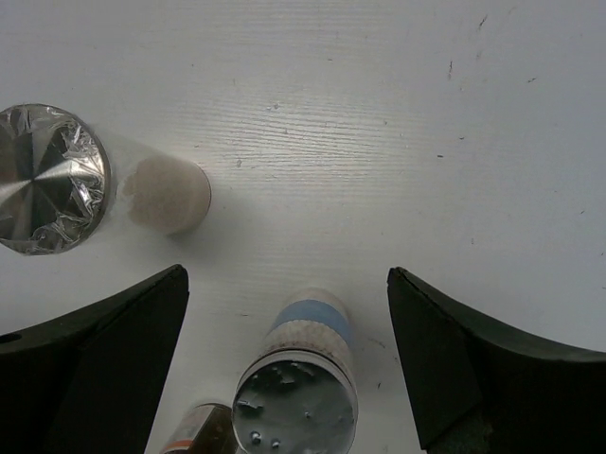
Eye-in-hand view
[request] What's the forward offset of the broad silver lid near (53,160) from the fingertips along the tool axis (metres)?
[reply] Estimated 0.046 m.
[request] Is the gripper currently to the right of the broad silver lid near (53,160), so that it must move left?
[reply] Yes.
